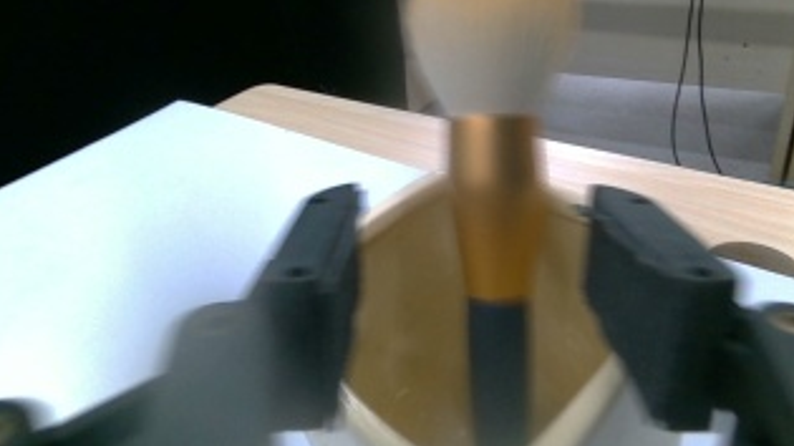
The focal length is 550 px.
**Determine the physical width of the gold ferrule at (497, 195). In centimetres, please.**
2.1

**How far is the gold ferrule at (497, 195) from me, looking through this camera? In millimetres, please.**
119

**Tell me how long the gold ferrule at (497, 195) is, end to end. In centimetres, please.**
4.3

